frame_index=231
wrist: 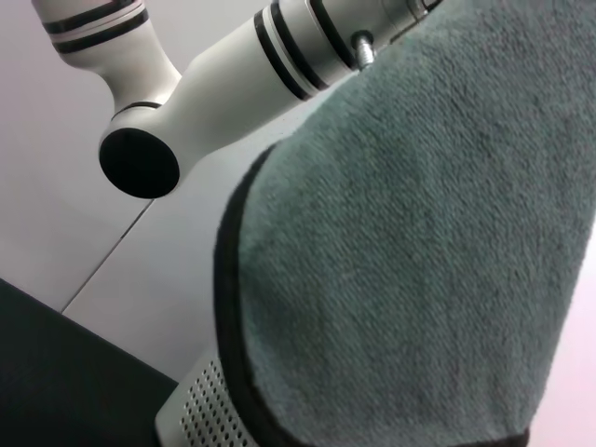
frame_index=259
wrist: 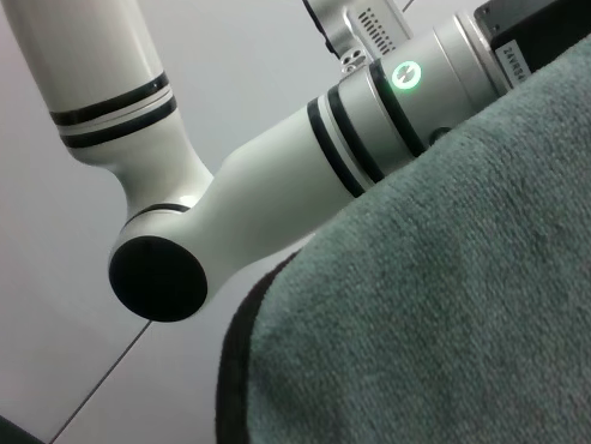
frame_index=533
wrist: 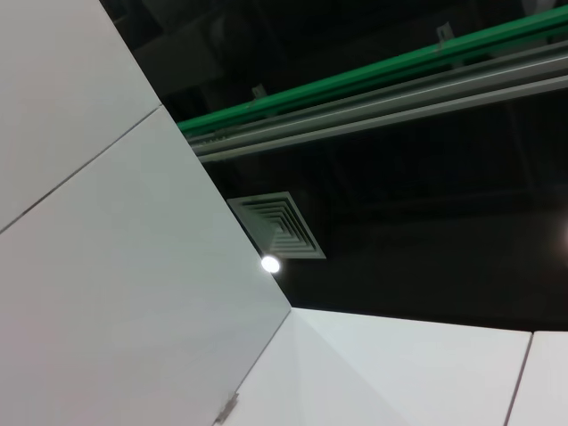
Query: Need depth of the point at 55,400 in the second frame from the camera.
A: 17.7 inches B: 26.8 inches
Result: B
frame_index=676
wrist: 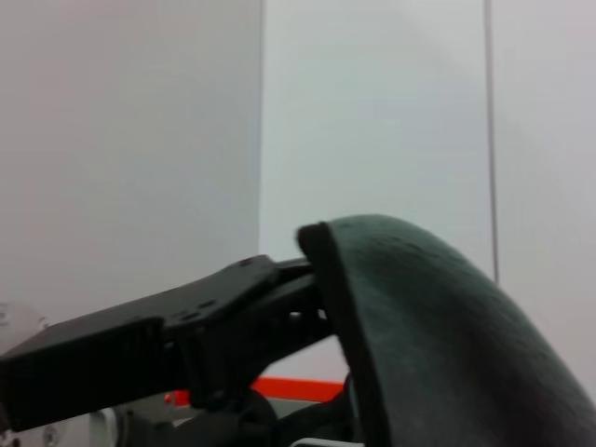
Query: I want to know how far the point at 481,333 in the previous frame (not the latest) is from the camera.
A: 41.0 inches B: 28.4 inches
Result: B
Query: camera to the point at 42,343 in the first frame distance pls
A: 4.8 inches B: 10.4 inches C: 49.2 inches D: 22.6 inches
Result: D
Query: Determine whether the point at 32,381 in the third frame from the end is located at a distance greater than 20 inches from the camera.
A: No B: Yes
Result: B
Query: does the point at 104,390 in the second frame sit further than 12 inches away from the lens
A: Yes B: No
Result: A
